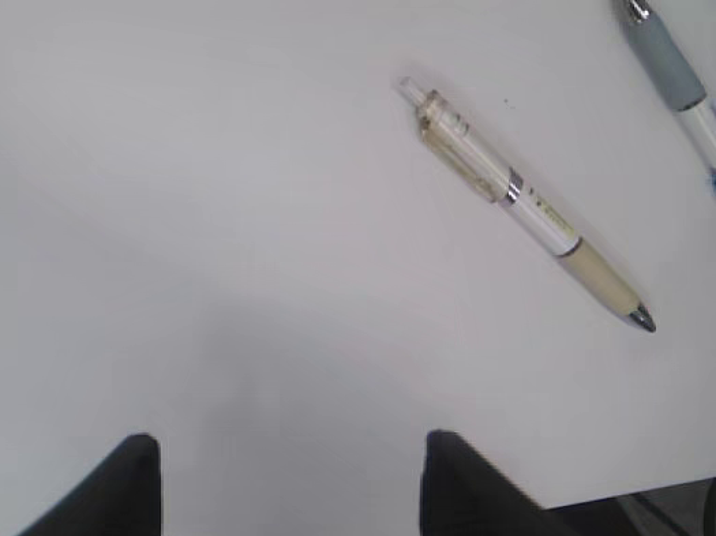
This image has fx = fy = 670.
Your fingertips get to the beige-grip pen at (448,132) if you move the hand 6.1cm to the right, 4.1cm up and 16.4cm forward.
Your fingertips get to the blue pen at (659,55) if you move the hand 14.6cm to the right, 6.9cm up and 18.4cm forward.
